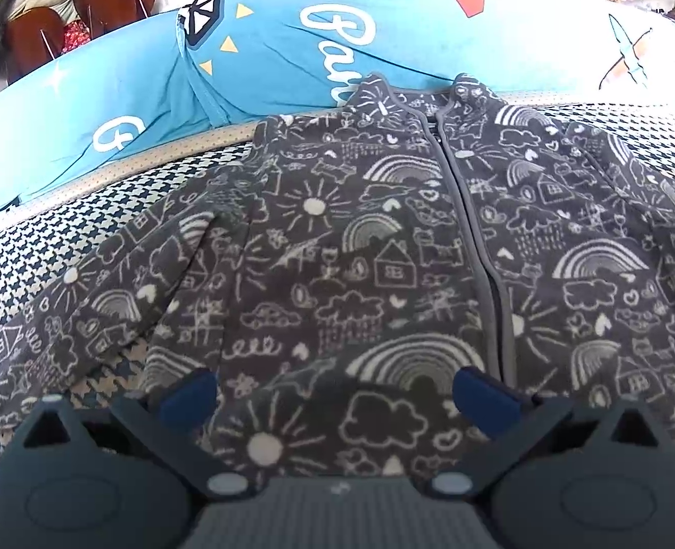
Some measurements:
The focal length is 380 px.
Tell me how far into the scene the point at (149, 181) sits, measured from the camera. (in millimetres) 366 millimetres
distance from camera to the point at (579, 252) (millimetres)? 234 millimetres
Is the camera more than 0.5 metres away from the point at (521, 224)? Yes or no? no
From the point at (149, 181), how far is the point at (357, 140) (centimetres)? 22.4 centimetres
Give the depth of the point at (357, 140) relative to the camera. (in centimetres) 33.8 centimetres
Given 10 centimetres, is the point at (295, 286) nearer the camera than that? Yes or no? no
